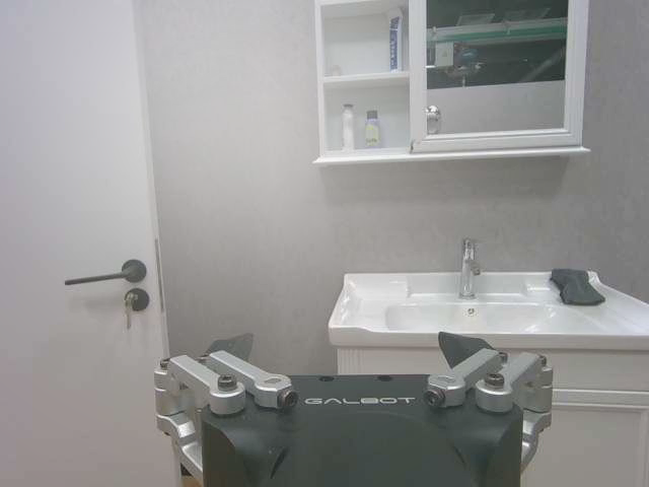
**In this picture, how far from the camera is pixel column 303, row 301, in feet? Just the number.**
4.7

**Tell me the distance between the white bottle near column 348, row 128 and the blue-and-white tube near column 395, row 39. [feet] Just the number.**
1.0

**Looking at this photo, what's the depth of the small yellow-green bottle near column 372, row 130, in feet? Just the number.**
4.1

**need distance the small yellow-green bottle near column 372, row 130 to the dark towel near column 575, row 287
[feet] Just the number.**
2.5

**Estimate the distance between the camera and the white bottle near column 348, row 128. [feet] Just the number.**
4.1

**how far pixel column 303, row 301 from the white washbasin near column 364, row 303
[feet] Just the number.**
0.9

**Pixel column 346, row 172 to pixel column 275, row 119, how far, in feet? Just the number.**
1.0

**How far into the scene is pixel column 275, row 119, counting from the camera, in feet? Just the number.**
4.4

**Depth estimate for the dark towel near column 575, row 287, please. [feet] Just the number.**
3.9

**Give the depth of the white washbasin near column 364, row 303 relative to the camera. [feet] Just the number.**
4.1

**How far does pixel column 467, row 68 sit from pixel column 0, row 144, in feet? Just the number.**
3.9

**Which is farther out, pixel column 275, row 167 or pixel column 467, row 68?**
pixel column 275, row 167

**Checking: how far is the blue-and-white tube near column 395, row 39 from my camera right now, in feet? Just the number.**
4.0

